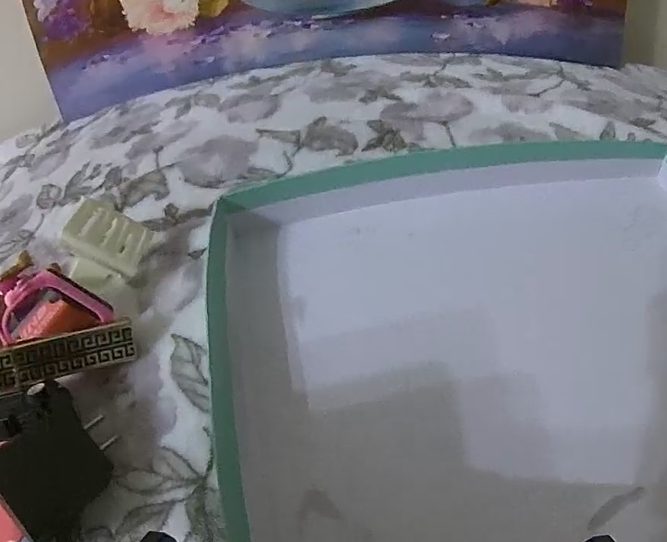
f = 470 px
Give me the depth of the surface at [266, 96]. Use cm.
38.5 cm.
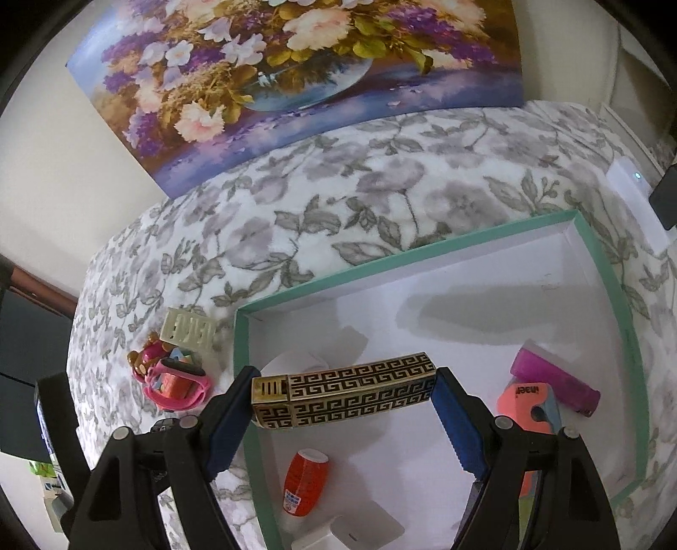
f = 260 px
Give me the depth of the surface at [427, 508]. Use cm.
12.6 cm.
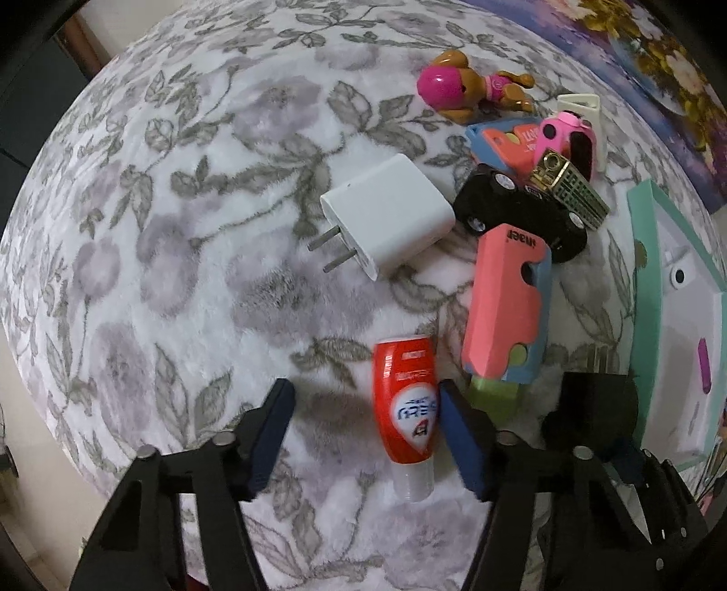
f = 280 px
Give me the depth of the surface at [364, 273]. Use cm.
12.6 cm.
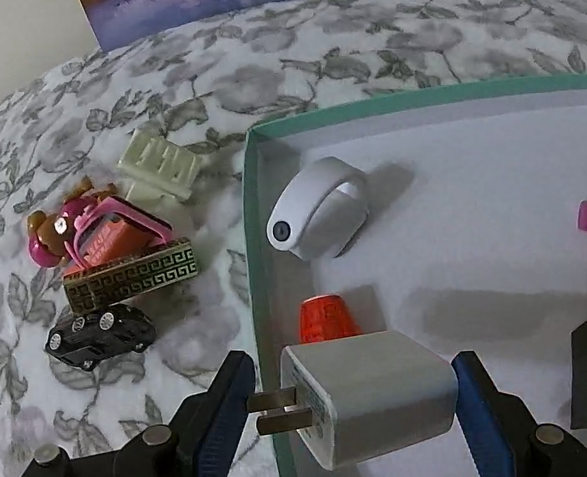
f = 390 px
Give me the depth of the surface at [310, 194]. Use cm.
17.7 cm.
